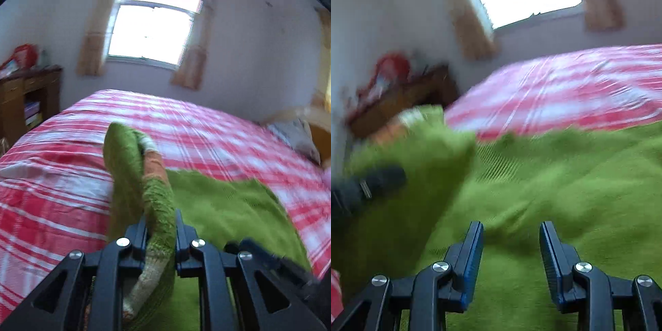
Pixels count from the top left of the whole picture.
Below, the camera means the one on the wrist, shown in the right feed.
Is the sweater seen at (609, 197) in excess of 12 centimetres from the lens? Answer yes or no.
Yes.
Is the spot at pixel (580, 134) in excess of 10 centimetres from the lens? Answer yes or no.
Yes.
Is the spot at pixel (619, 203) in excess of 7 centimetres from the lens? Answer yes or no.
Yes.
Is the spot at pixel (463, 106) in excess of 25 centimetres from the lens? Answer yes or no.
Yes.
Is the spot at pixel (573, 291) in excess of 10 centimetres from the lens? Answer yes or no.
No.
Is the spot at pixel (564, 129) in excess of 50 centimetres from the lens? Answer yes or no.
No.
